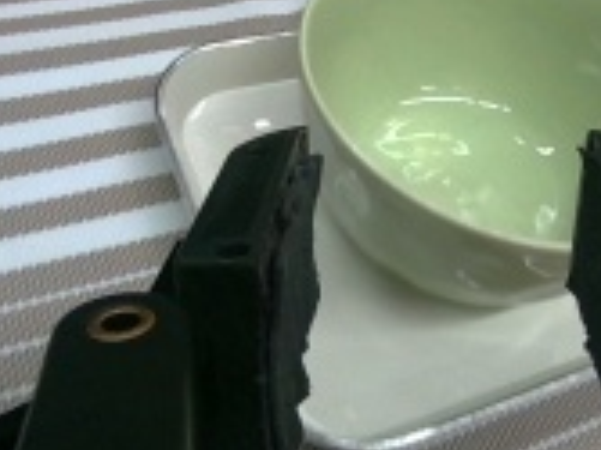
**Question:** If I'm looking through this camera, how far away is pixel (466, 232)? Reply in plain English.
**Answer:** Pixel (466, 232) has a depth from the camera of 179 millimeters.

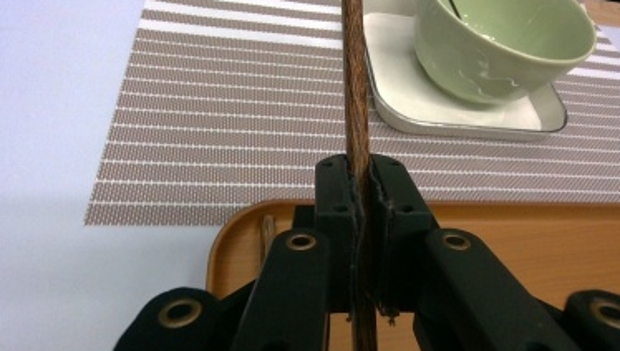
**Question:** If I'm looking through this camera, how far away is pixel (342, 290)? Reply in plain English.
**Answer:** Pixel (342, 290) has a depth from the camera of 81 millimeters.

